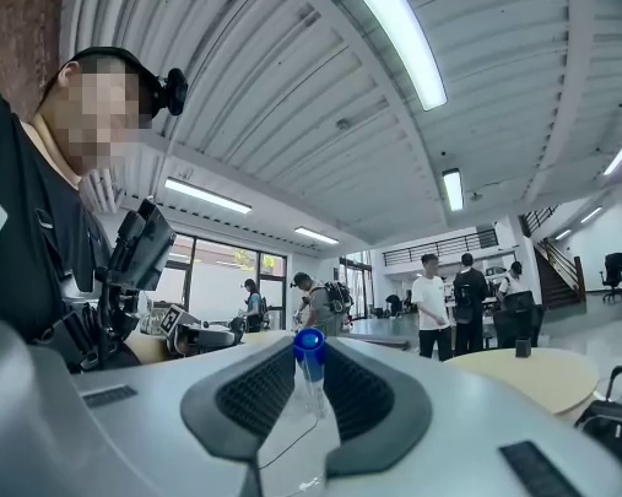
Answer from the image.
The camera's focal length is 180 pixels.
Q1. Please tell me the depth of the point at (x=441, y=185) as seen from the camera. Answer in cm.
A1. 247.6 centimeters

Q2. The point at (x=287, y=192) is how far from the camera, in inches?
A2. 110.0 inches

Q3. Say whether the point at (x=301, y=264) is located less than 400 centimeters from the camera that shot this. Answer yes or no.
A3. No

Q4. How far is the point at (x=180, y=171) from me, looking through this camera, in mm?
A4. 2128 millimeters

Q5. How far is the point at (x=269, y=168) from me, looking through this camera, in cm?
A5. 226.1 centimeters

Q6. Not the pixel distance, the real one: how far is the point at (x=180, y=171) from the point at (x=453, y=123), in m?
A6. 3.364 meters

